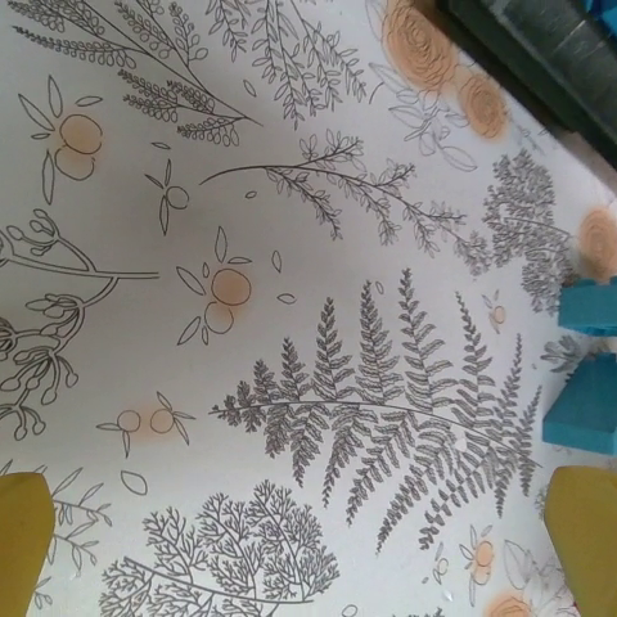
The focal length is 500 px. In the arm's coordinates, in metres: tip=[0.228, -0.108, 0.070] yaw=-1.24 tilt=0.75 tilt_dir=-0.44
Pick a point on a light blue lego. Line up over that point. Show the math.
Light blue lego: at (612, 405)
Going straight down, the gripper lands at: (188, 441)
Gap right in the image ≈ 0.181 m
Gap up in the image ≈ -0.003 m
Image right, in the arm's axes = (cos(yaw), sin(yaw)) = (cos(-1.24), sin(-1.24)) = (0.325, -0.946)
Image up, in the arm's axes = (-sin(yaw), cos(yaw)) = (0.946, 0.325)
Move = gap right × image right + gap up × image up = 0.181 × (0.325, -0.946) + (-0.003) × (0.946, 0.325) = (0.056, -0.172) m
New position = tip + move = (0.228, -0.108) + (0.056, -0.172) = (0.284, -0.280) m
Length of the move = √(0.056² + (-0.172)²) = 0.181 m
Already lined up (within 0.02 m)? 0.181 ≥ 0.02, so no
